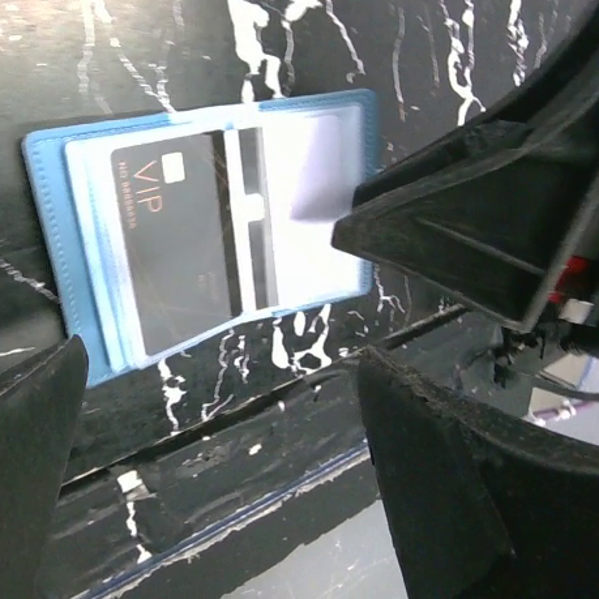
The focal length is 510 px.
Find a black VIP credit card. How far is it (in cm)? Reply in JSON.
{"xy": [170, 182], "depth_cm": 20.7}
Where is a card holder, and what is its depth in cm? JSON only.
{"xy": [187, 221], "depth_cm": 21.4}
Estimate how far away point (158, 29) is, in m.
0.198
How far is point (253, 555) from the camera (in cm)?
31.6
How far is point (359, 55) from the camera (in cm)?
24.8
